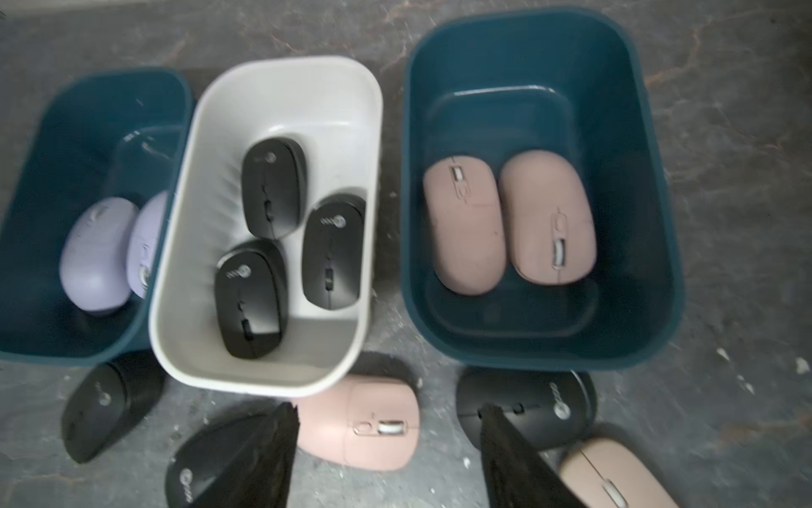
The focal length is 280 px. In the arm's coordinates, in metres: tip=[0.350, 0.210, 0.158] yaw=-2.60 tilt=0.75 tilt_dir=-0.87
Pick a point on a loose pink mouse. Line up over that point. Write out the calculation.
Loose pink mouse: at (360, 424)
Going straight down, the gripper lands at: (417, 371)
Offset right in the picture ≈ -0.039 m
Offset up in the picture ≈ -0.032 m
Picture right, in the arm's axes = (cos(yaw), sin(yaw)) = (cos(-2.60), sin(-2.60)) = (-0.857, -0.516)
Picture up, in the arm's axes = (-sin(yaw), cos(yaw)) = (0.516, -0.857)
Move = offset right × picture right + offset up × picture up = -0.039 × (-0.857, -0.516) + (-0.032) × (0.516, -0.857) = (0.017, 0.048) m
New position = tip + move = (0.350, 0.210) + (0.017, 0.048) = (0.367, 0.258) m
Distance to move = √(0.017² + 0.048²) = 0.051 m
Lined up before moving (within 0.02 m)? 0.051 ≥ 0.02, so no
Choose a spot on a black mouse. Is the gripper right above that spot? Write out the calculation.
Black mouse: at (549, 392)
Going straight down, the gripper lands at: (417, 371)
Offset right in the picture ≈ 0.091 m
Offset up in the picture ≈ -0.008 m
Picture right, in the arm's axes = (cos(yaw), sin(yaw)) = (cos(-2.60), sin(-2.60)) = (-0.857, -0.516)
Picture up, in the arm's axes = (-sin(yaw), cos(yaw)) = (0.516, -0.857)
Move = offset right × picture right + offset up × picture up = 0.091 × (-0.857, -0.516) + (-0.008) × (0.516, -0.857) = (-0.082, -0.040) m
New position = tip + move = (0.350, 0.210) + (-0.082, -0.040) = (0.268, 0.170) m
Distance to move = √((-0.082)² + (-0.040)²) = 0.091 m
Lined up (within 0.02 m)? 0.091 ≥ 0.02, so no
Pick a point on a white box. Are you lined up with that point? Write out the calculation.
White box: at (286, 96)
Going straight down, the gripper lands at: (417, 371)
Offset right in the picture ≈ -0.117 m
Offset up in the picture ≈ 0.226 m
Picture right, in the arm's axes = (cos(yaw), sin(yaw)) = (cos(-2.60), sin(-2.60)) = (-0.857, -0.516)
Picture up, in the arm's axes = (-sin(yaw), cos(yaw)) = (0.516, -0.857)
Move = offset right × picture right + offset up × picture up = -0.117 × (-0.857, -0.516) + 0.226 × (0.516, -0.857) = (0.217, -0.133) m
New position = tip + move = (0.350, 0.210) + (0.217, -0.133) = (0.567, 0.077) m
Distance to move = √(0.217² + (-0.133)²) = 0.255 m
Lined up (within 0.02 m)? 0.255 ≥ 0.02, so no
